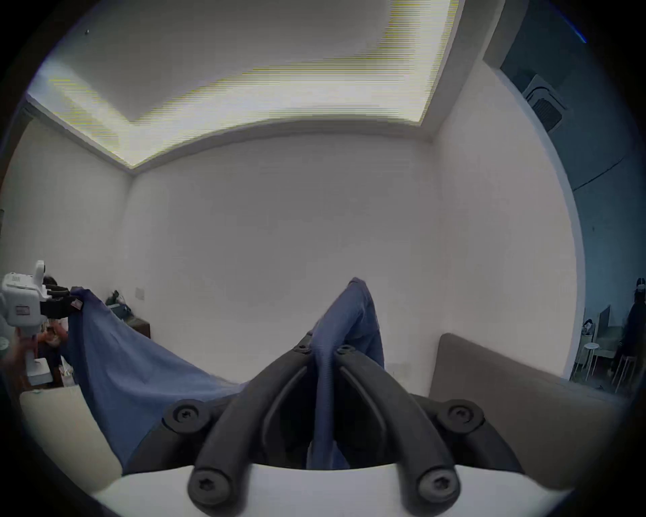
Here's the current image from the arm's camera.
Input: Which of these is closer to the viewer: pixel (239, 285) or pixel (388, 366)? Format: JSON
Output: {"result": "pixel (388, 366)"}
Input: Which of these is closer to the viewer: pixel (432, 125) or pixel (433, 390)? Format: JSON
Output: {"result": "pixel (433, 390)"}
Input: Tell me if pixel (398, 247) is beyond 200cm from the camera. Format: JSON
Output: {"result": false}
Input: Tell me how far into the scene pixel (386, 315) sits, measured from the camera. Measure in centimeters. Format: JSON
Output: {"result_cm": 103.5}
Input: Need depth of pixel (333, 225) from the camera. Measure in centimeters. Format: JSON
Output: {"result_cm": 113.8}
